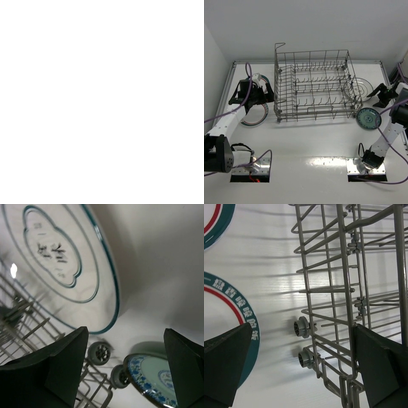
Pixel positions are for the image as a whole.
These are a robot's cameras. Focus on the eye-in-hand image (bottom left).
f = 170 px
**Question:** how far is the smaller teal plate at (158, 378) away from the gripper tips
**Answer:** 11.6 cm

